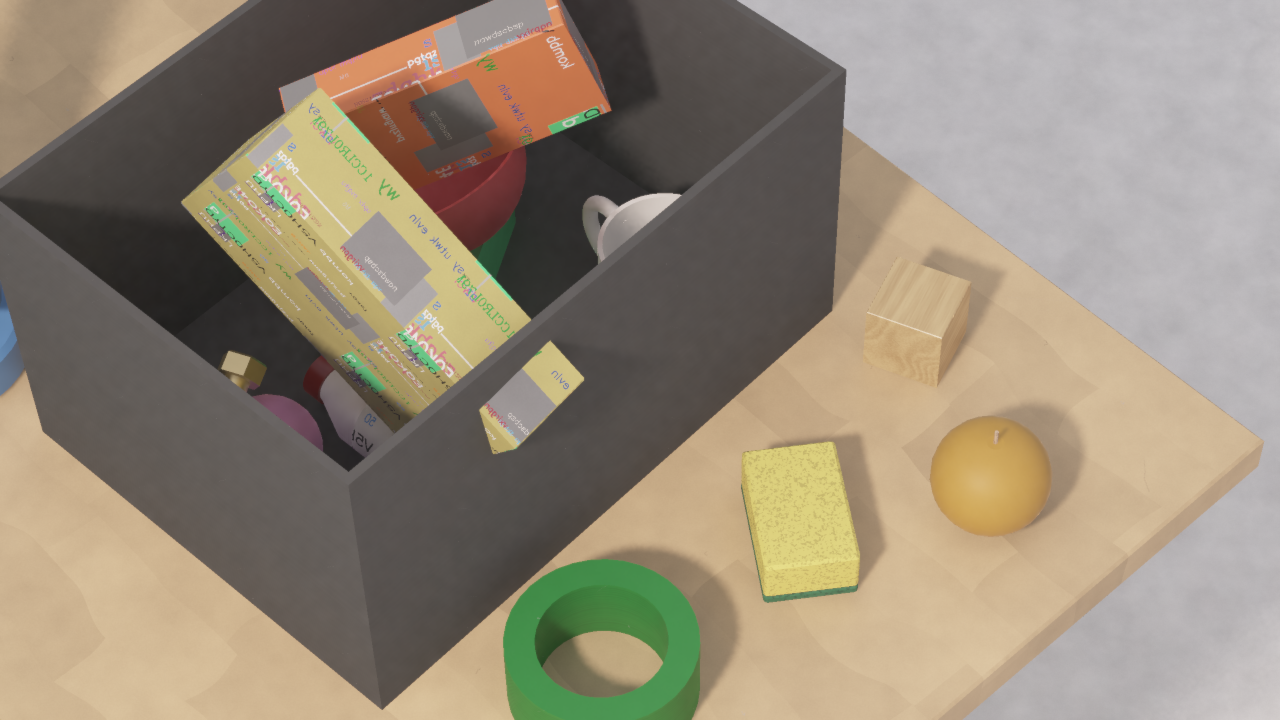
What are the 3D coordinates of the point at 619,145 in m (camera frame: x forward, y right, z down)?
(1.961, -0.013, -0.140)

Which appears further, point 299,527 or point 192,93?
point 192,93

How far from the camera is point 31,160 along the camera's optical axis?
5.586ft

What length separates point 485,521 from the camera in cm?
170.1

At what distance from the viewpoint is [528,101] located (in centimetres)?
177.6

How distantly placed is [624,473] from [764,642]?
13.6 cm

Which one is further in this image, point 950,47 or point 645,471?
point 950,47

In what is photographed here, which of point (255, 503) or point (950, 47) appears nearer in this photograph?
point (255, 503)

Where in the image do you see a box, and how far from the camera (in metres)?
(466, 88), 1.752 metres

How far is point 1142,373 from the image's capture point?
1.877m

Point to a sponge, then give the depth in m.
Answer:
(799, 522), 1.765 m

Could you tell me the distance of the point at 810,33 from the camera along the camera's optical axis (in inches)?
127.24

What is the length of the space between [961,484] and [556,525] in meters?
0.239

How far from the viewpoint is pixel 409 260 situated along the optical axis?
161.8 centimetres

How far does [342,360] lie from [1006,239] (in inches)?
55.94

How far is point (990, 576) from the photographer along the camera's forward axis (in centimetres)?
178.3

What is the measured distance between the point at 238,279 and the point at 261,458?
1.053ft

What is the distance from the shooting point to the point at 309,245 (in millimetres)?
1626

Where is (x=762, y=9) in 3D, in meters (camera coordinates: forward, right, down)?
(3.255, 0.133, -0.379)
